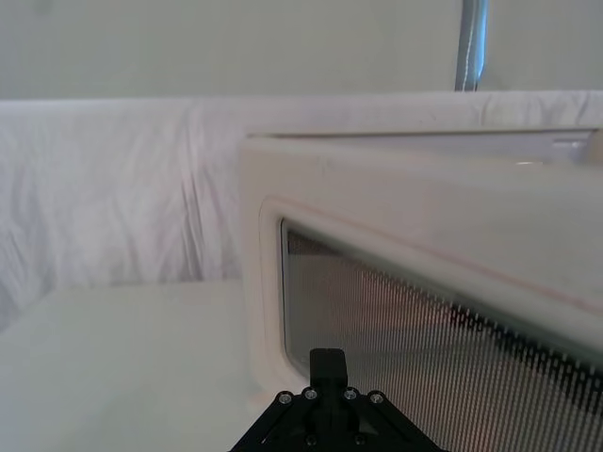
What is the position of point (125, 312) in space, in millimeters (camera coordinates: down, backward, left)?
(126, -547, 263)

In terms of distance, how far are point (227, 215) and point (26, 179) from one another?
34.5 cm

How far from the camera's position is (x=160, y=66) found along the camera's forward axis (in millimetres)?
828

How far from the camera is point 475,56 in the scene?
89.4 cm

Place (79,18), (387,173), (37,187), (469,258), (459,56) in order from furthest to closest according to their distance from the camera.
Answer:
1. (459,56)
2. (79,18)
3. (37,187)
4. (387,173)
5. (469,258)

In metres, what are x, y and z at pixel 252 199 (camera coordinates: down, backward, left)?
(-0.022, -0.303, 0.041)

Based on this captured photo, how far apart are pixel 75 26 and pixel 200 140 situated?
1.438 ft

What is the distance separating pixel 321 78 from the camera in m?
0.876

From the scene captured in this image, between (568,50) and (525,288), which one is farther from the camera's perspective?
(568,50)

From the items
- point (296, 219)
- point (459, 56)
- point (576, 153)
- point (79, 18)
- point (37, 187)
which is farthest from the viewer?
point (459, 56)

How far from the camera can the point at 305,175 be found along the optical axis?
23.5 cm

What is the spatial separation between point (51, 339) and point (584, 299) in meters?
0.570

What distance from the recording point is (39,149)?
2.049 ft

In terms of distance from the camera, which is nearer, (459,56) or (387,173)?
(387,173)

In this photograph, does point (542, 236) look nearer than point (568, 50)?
Yes

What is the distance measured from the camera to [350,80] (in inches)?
34.83

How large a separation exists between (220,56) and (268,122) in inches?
12.13

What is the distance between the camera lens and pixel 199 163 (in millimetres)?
652

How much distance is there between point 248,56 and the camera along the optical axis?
2.768 feet

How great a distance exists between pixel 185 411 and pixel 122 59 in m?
0.765

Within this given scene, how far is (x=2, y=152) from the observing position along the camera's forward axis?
0.621m

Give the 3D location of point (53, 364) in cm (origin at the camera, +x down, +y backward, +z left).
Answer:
(16.3, -43.6, 29.6)

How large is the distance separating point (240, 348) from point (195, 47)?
2.237 ft
